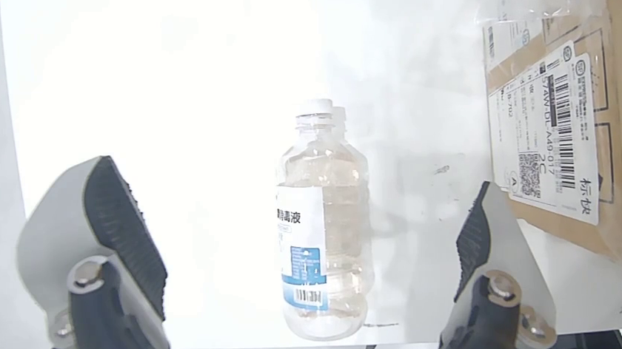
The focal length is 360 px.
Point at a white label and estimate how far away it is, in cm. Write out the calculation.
Pixel: (540, 116)
Opposite edges: (537, 62), (548, 210)
Apparent size = √((548 - 537)² + (210 - 62)²) = 148 px
Real size ≈ 8.2 cm
Distance = focal length · real size / apparent size = 360 · 8.2 / 148 = 19.9 cm
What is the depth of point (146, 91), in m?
0.342
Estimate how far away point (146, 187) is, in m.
0.348
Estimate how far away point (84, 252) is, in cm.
8.8
